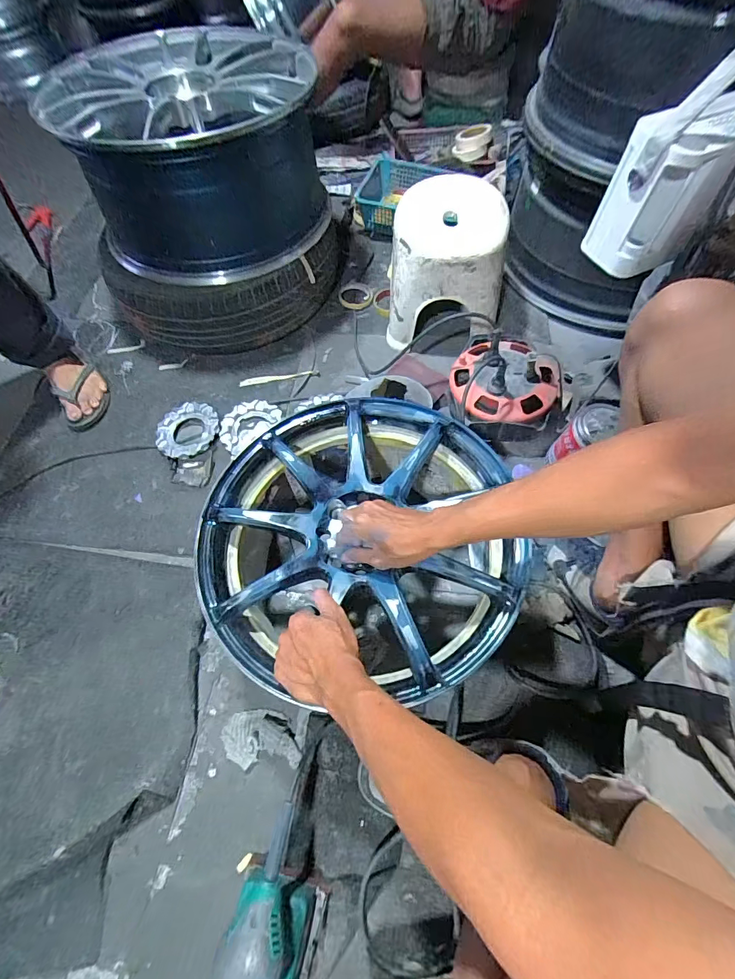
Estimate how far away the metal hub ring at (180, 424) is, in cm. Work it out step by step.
Edge pixels: (156, 431), (219, 431)
Real span ≈ 13.8 cm
Span in pixels = 219 − 156 = 63 px
Focal length ≈ 410 px
Distance = focal length × real span / span in pixels = 410 × 13.8 / 63 = 89.8 cm
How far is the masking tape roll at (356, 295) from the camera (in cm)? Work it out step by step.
Edge pixels: (338, 296), (373, 296)
Real span ≈ 9.2 cm
Span in pixels = 373 − 338 = 35 px
Distance = focal length × real span / span in pixels = 410 × 9.2 / 35 = 107.8 cm
